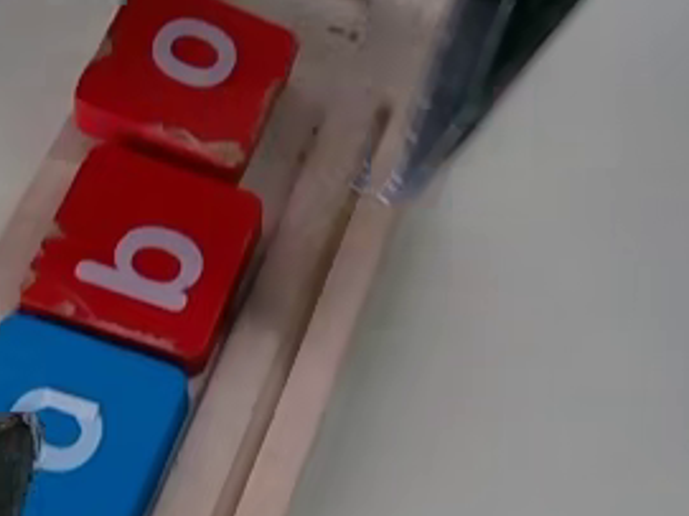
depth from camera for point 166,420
144 mm
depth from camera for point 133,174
164 mm
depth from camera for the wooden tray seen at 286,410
151 mm
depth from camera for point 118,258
157 mm
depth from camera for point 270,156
177 mm
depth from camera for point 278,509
142 mm
